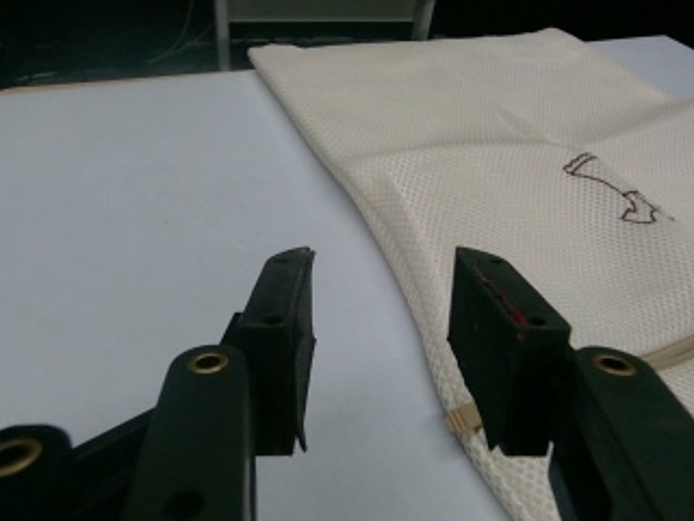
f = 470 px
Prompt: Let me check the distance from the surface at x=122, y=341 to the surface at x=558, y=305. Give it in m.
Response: 0.224 m

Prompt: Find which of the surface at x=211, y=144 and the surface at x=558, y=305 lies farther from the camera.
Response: the surface at x=211, y=144

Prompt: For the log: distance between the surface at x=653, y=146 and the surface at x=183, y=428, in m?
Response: 0.454 m

